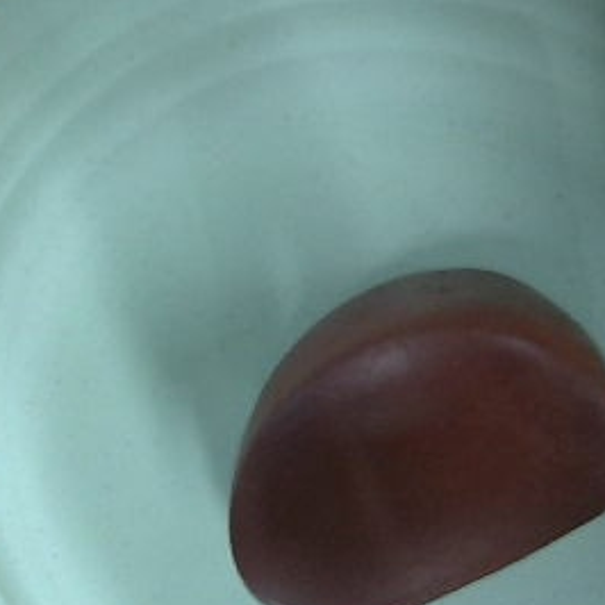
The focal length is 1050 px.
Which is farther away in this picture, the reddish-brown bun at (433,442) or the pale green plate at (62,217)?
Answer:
the pale green plate
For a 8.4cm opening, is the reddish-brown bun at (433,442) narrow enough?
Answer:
yes
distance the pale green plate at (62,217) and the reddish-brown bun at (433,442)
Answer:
7.8cm
